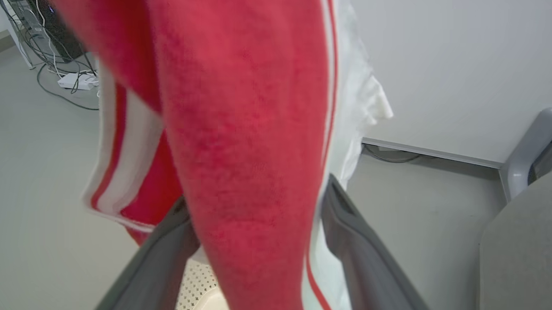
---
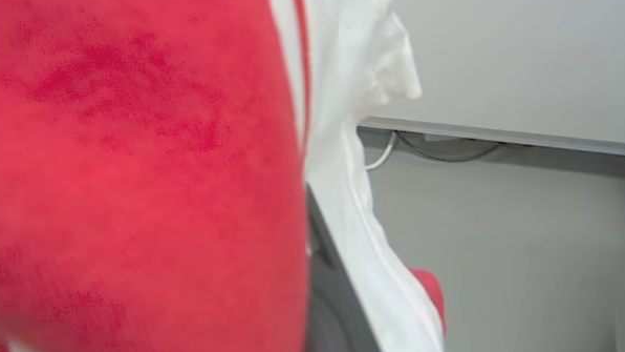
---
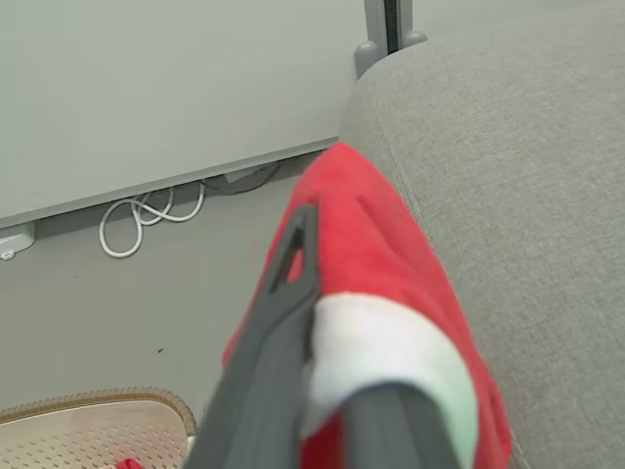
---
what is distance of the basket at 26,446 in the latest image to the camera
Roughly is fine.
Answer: The basket at 26,446 in the latest image is at a depth of 0.50 meters.
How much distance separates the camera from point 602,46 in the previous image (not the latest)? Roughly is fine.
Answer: Looking through the camera, point 602,46 in the previous image (not the latest) is about 0.59 meters away.
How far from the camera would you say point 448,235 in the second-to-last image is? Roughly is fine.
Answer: Looking through the camera, point 448,235 in the second-to-last image is about 0.68 meters away.
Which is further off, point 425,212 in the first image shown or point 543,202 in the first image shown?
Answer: Between point 425,212 in the first image shown and point 543,202 in the first image shown, the greater distance from the camera belongs to point 425,212 in the first image shown.
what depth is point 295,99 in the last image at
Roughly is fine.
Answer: Looking through the camera, point 295,99 in the last image is about 0.78 meters away.
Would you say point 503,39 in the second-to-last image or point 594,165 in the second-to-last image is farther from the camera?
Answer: Between point 503,39 in the second-to-last image and point 594,165 in the second-to-last image, the more distant from the lens is point 594,165 in the second-to-last image.
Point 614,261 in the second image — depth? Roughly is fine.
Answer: From the lens, point 614,261 in the second image is about 0.64 meters away.
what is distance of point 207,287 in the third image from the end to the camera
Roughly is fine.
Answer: By my estimate, point 207,287 in the third image from the end is 0.49 meters from the camera.
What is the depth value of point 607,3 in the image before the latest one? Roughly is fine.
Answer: The distance from the camera to point 607,3 in the image before the latest one is 0.55 meters.
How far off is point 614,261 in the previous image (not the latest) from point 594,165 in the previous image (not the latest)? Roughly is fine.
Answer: The segment joining point 594,165 in the previous image (not the latest) and point 614,261 in the previous image (not the latest) has a length of 0.17 meters.
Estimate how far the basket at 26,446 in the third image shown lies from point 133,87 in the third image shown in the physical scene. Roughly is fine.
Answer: Going straight from point 133,87 in the third image shown to the basket at 26,446 in the third image shown covers 0.49 meters.
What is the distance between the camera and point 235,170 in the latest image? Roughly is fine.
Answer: In camera coordinates, point 235,170 in the latest image has a depth of 0.85 meters.
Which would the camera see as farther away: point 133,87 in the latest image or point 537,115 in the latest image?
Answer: Of the two, point 133,87 in the latest image and point 537,115 in the latest image, the farther is point 133,87 in the latest image.
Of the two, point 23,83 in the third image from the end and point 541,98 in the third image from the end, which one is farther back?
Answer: Of point 23,83 in the third image from the end and point 541,98 in the third image from the end, the one farther from the camera is point 23,83 in the third image from the end.
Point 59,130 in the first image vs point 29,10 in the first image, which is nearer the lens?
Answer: Of point 59,130 in the first image and point 29,10 in the first image, the shallower in depth is point 59,130 in the first image.
